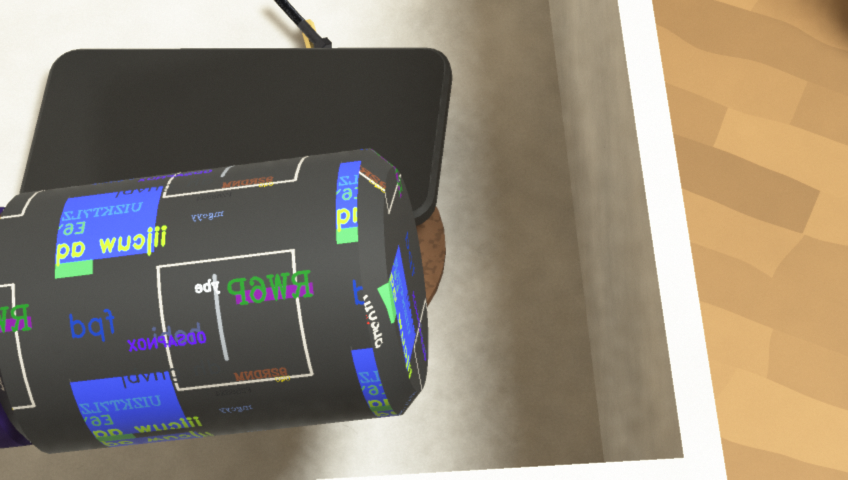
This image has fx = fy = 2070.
A straight line from the phone @ (239, 112) to the point at (679, 270) would be 25.6 centimetres long.
The distance between the camera and the point at (323, 48) comes out to 74.2 centimetres.
From the bolt @ (303, 25) to the point at (567, 258) it is 13.5 centimetres.
In this image, the depth of the phone @ (239, 112) is roughly 73.2 centimetres.
